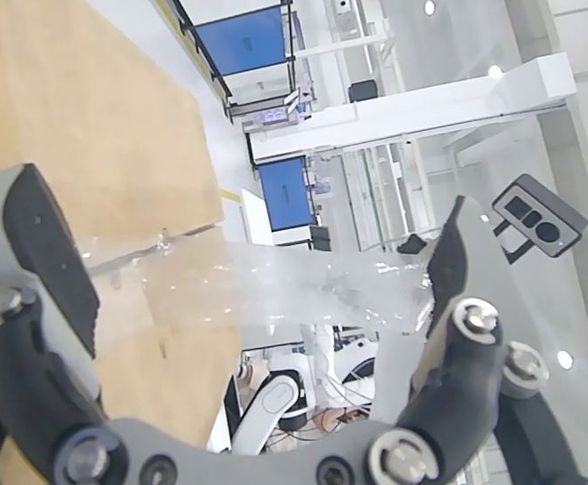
Q1. is the point at (272, 481) nearer to camera compared to the point at (337, 73)
Return a boolean.
A1. true

Q2. How far does the point at (293, 165) lie from the point of view of this shot?
A2. approximately 24.9 feet

Q3. the depth at the point at (438, 175)?
A3. approximately 26.6 feet

Q4. Depth-wise, which is further back, the point at (47, 277) or the point at (245, 433)?
A4. the point at (245, 433)

Q5. What's the camera depth reading for the point at (586, 18)?
A5. approximately 18.6 feet

